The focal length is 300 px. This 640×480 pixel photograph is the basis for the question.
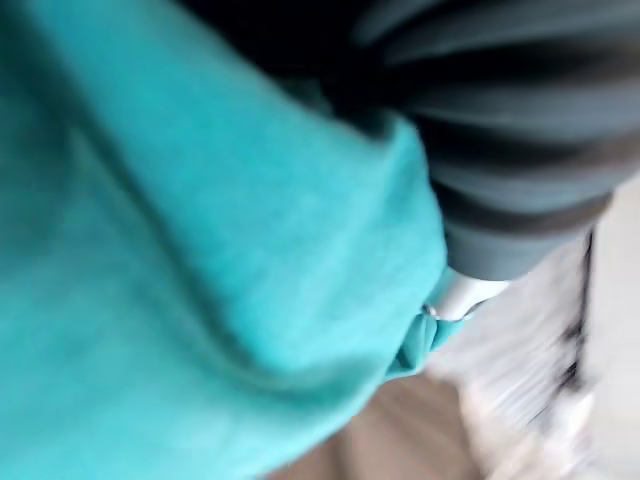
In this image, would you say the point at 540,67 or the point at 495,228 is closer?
the point at 540,67

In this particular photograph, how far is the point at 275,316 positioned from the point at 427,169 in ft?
0.155

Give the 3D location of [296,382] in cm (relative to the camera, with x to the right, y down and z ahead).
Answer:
(-0.8, 3.0, 6.8)

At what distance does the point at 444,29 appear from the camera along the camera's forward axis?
4.7 centimetres

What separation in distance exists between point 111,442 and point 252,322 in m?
0.028

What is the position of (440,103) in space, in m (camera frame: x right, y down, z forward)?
(0.020, -0.027, 0.056)

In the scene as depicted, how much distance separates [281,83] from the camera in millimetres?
64

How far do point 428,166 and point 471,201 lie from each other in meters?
0.014

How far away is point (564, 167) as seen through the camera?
57 millimetres

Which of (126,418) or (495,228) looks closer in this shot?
(126,418)

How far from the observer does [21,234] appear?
4.5cm

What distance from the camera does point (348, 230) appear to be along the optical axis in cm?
6.3

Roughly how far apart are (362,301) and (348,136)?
3.7cm

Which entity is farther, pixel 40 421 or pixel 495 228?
pixel 495 228

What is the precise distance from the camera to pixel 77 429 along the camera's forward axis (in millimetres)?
46

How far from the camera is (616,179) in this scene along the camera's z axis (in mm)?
63

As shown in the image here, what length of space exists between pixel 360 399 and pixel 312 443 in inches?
0.61

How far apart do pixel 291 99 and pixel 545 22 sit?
39mm

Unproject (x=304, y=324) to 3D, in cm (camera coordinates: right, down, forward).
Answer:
(-0.5, 1.6, 6.5)

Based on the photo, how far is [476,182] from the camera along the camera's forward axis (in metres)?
0.067

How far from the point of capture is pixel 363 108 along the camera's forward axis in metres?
0.066
